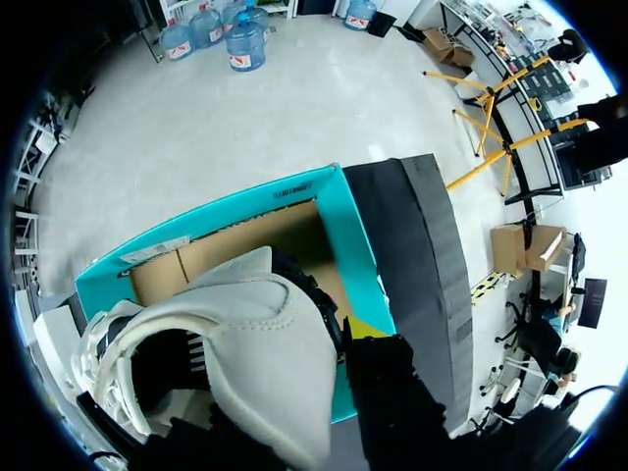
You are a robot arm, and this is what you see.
Q: The point at (447, 309) or the point at (268, 141): which one is nearer the camera?
A: Looks like the point at (447, 309).
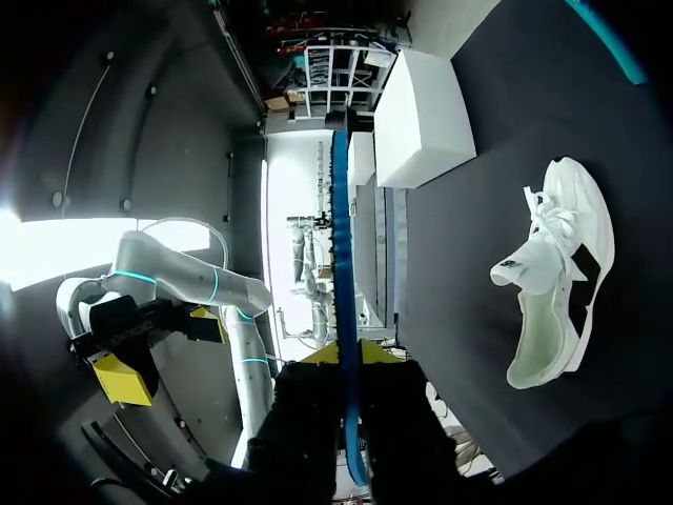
Q: The point at (289, 149) or the point at (417, 79): which one is nearer the camera?
A: Looks like the point at (417, 79).
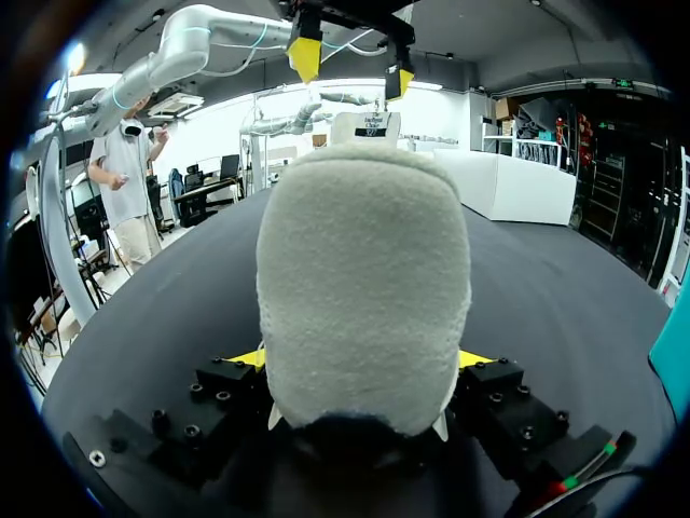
Q: The point at (303, 144) or the point at (245, 280): which one is nearer the camera?
A: Looks like the point at (245, 280).
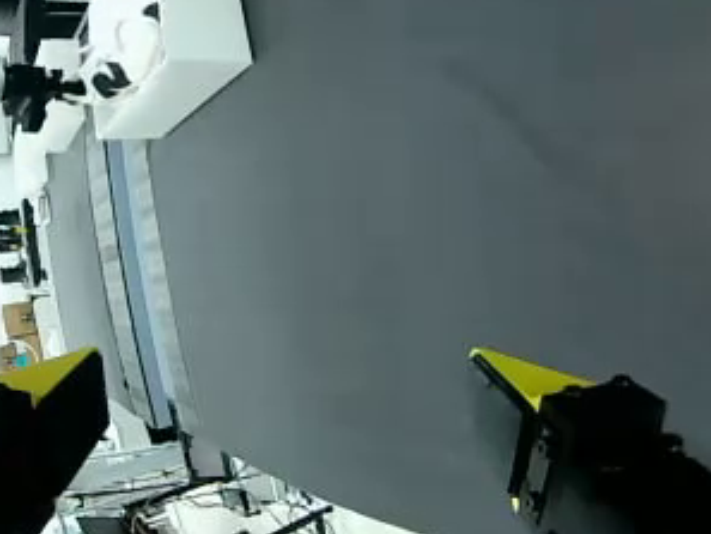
Q: The point at (434, 1) or the point at (87, 338): which one is nearer the camera?
A: Looks like the point at (434, 1).
